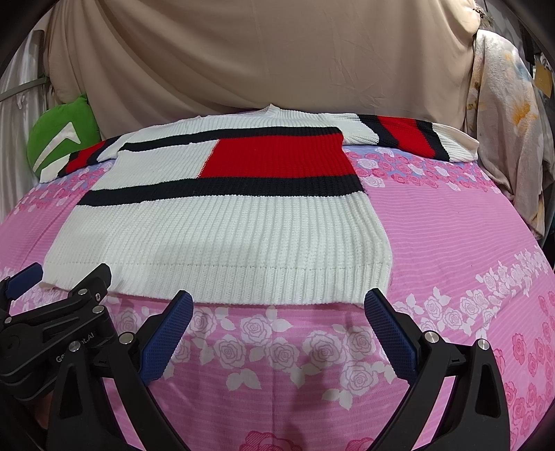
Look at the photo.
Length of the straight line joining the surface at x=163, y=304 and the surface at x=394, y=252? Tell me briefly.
Close to 20.5 cm.

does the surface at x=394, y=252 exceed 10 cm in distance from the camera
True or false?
true

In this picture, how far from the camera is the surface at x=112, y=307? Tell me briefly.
Somewhere near 12.8 cm.

